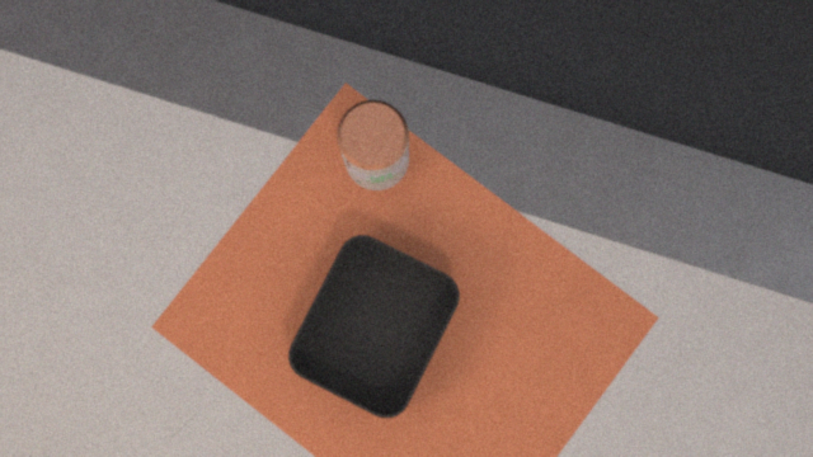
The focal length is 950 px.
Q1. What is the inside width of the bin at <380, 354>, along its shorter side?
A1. 12 cm

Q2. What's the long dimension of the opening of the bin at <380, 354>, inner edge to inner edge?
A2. 15 cm

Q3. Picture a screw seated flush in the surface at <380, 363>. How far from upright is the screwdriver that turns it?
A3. 0 deg

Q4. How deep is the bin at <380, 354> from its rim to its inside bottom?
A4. 5 cm

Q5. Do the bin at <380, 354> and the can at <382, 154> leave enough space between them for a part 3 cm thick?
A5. yes

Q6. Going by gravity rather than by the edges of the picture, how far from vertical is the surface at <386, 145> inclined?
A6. 90 deg

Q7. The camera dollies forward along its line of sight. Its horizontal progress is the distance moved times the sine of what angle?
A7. 7 deg

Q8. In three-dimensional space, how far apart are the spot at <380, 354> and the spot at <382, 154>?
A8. 22 cm

